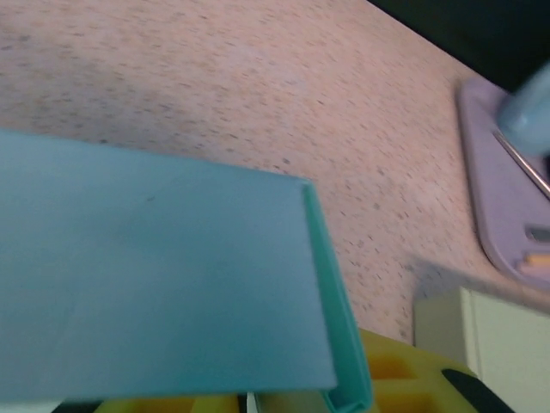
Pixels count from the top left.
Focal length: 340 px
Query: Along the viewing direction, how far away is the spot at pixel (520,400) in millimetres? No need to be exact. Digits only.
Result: 160
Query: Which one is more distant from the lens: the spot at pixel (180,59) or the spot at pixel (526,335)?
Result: spot at pixel (180,59)
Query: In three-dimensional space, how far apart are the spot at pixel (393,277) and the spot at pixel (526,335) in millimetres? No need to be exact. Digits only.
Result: 74
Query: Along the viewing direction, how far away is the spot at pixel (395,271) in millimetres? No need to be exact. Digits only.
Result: 220
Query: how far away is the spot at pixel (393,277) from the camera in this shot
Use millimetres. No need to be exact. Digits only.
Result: 217
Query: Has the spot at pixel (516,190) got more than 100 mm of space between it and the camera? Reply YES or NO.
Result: YES
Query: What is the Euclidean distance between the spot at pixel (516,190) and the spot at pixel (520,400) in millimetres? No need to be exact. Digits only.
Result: 208
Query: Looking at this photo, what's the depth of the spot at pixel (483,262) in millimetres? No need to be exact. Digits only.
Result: 253
